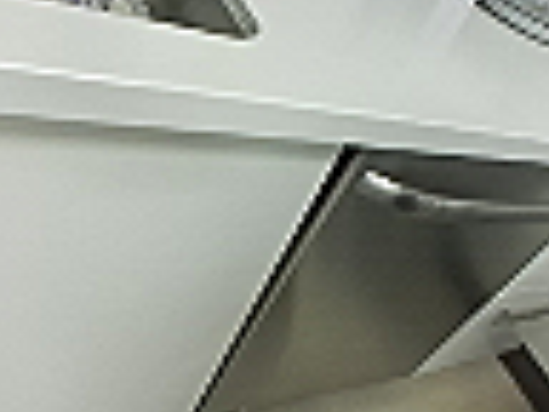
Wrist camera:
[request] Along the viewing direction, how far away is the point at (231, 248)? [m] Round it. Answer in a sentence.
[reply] The distance from the camera to the point at (231, 248) is 0.64m.
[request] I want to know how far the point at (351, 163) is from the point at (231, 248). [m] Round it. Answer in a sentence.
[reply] The distance of the point at (351, 163) from the point at (231, 248) is about 0.18m.
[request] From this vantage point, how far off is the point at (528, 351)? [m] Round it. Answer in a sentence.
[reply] The distance between the lens and the point at (528, 351) is 1.55m.
